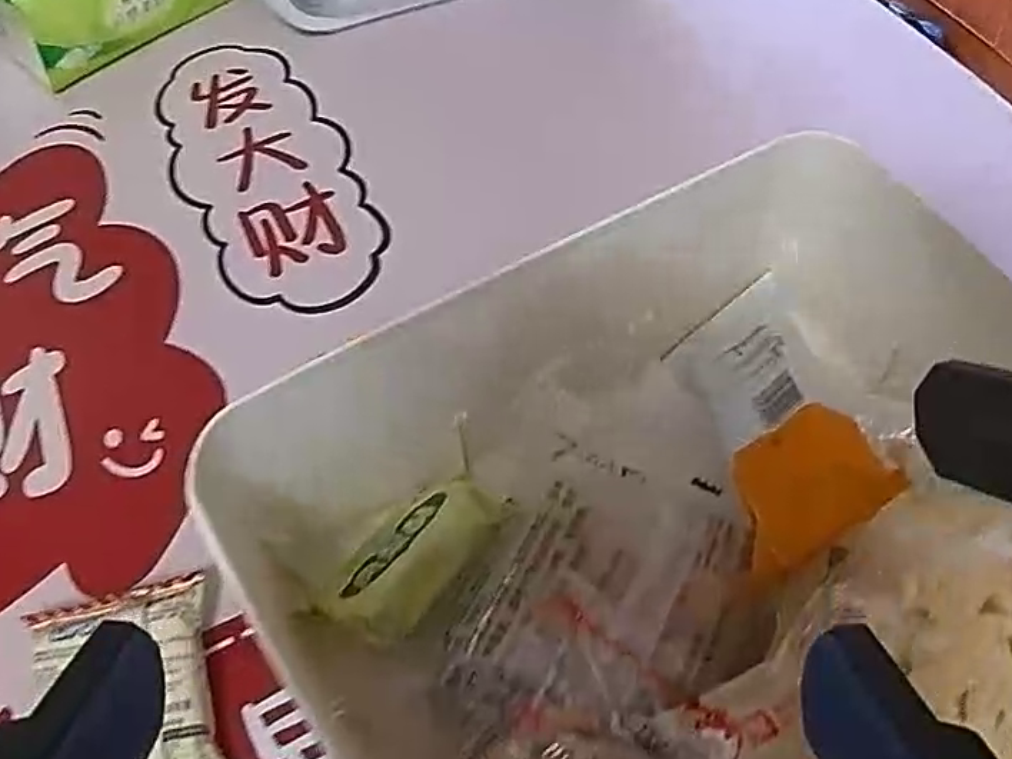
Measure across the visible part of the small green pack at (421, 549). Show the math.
True size ≈ 5.7 cm
Endpoints: (342, 633), (480, 488)
Apparent size = √((480 − 342)² + (633 − 488)²) = 200 px
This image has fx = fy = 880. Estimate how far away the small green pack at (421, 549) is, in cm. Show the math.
Distance from the camera = focal length × true size ÷ apparent size = 880 × 5.7 ÷ 200 = 25.1 cm
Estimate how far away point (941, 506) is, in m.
0.203
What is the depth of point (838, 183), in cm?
27.7
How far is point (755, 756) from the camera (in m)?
0.193
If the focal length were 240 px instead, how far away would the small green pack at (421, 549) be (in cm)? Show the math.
Distance from the camera = focal length × true size ÷ apparent size = 240 × 5.7 ÷ 200 = 6.8 cm
